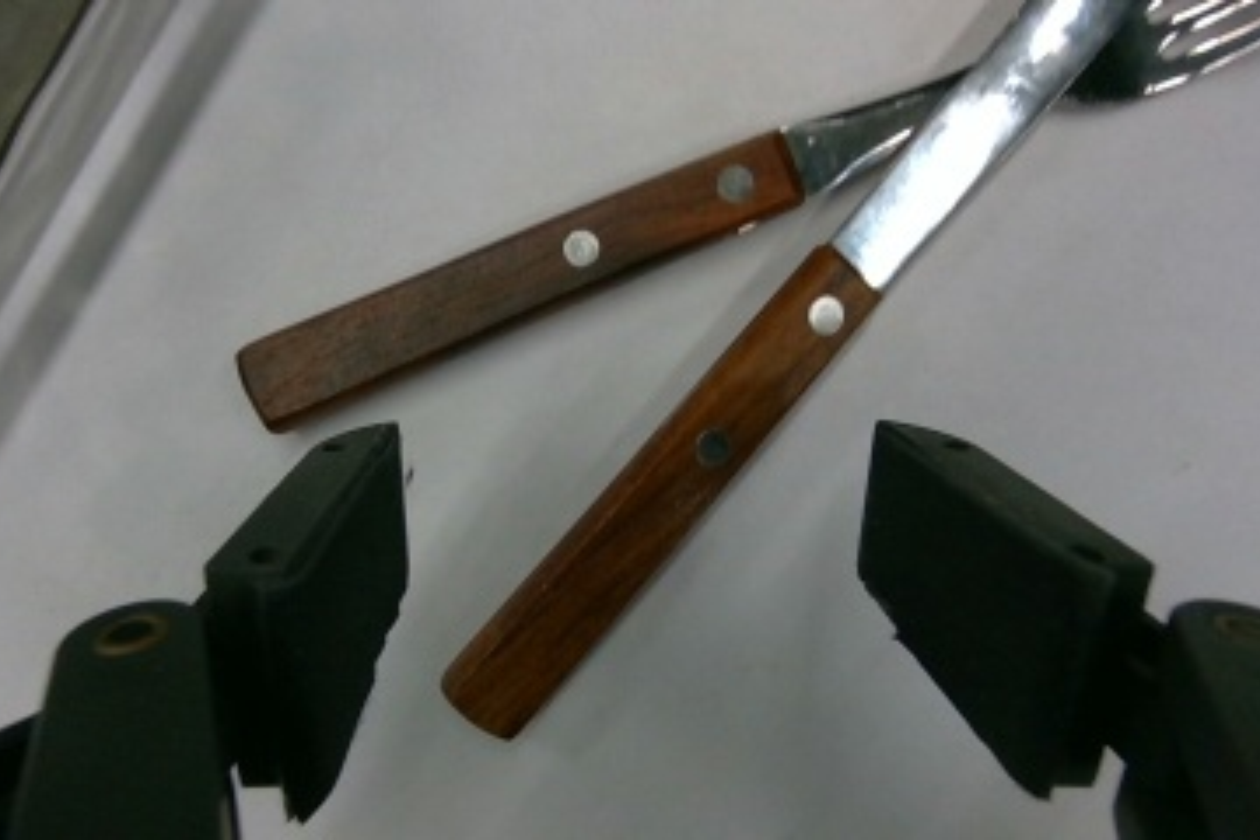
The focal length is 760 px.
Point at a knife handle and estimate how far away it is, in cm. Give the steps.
Position in the image: (575, 593)
Endpoints: (469, 715), (855, 275)
Size in the image = sqrt((855 - 469)^2 + (715 - 275)^2) = 585 px
True size ≈ 9.7 cm
Depth = focal length * true size / size in the image = 760 * 9.7 / 585 = 12.6 cm
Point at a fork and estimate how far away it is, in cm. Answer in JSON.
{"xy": [313, 362], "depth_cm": 12.8}
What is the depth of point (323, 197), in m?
0.13
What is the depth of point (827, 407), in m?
0.13
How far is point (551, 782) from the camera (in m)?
0.14
